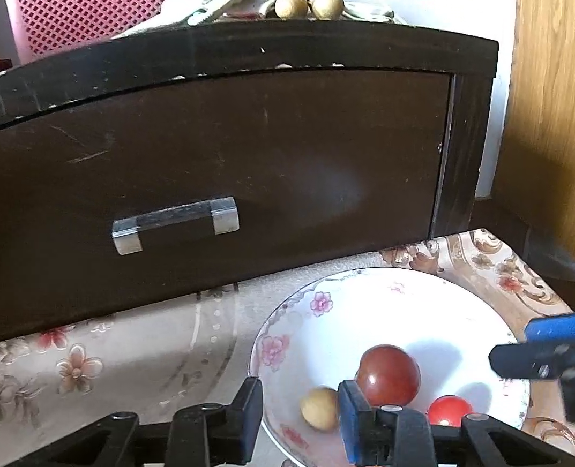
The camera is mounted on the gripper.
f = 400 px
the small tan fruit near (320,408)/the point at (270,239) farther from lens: The point at (270,239).
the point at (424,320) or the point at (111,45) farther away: The point at (424,320).
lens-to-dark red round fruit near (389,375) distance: 21.8cm.
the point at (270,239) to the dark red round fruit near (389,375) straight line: 15.0cm.
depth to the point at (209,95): 25.4cm.
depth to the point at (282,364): 25.9cm.
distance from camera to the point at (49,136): 23.0cm.
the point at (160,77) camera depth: 23.6cm.
